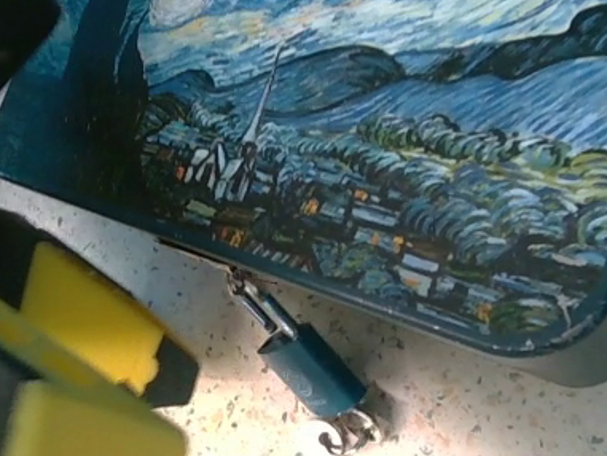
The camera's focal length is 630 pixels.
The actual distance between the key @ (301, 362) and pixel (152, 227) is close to 53 millimeters.
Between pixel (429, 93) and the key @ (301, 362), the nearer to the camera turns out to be pixel (429, 93).
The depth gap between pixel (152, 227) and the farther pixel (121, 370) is 27 millimeters.
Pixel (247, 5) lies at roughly 157 millimeters from the camera.
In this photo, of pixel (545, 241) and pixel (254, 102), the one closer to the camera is pixel (545, 241).
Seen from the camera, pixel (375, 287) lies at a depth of 117 millimeters.
